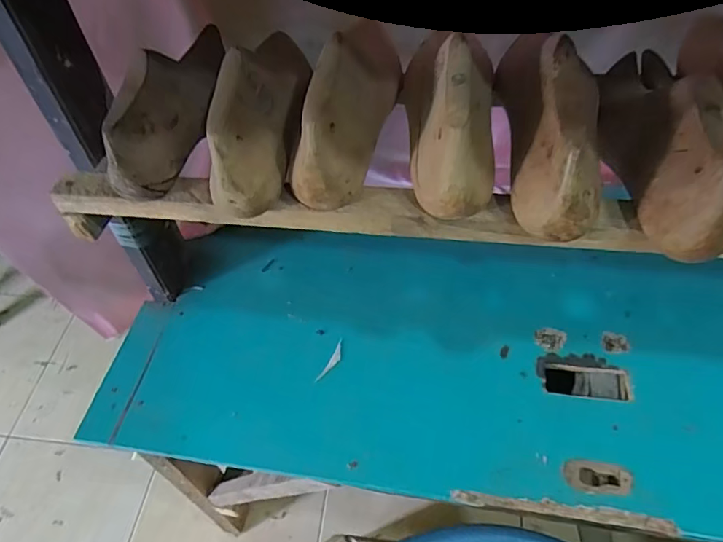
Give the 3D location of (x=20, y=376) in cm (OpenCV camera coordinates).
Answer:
(-87.3, 27.1, 127.1)

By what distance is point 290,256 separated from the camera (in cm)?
67.2

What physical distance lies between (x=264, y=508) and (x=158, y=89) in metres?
0.901

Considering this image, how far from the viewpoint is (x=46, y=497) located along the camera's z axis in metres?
1.087

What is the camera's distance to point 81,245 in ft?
1.898

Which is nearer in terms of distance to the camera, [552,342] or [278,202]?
[278,202]

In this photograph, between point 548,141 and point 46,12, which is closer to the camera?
point 548,141

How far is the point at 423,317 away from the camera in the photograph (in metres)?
0.603

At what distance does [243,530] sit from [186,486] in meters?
0.309

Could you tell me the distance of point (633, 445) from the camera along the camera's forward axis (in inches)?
19.47

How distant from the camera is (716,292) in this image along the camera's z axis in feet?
1.895

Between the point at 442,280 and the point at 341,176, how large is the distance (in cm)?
30.2

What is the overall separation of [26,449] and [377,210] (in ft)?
3.970

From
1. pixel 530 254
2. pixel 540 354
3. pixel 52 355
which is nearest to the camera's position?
pixel 540 354

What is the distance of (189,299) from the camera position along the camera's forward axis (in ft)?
2.122

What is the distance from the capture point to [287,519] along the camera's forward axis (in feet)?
3.348

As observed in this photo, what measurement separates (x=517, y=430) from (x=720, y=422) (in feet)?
0.649

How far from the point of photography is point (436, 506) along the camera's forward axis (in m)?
1.008

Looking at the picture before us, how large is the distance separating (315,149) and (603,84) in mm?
267

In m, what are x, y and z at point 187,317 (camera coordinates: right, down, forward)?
(-0.220, 0.059, 0.632)

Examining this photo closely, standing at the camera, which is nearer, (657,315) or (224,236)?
(657,315)

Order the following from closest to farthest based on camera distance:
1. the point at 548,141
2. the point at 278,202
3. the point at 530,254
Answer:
the point at 548,141, the point at 278,202, the point at 530,254

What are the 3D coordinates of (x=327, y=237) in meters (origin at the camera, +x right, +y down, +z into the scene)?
(-0.047, -0.045, 0.685)
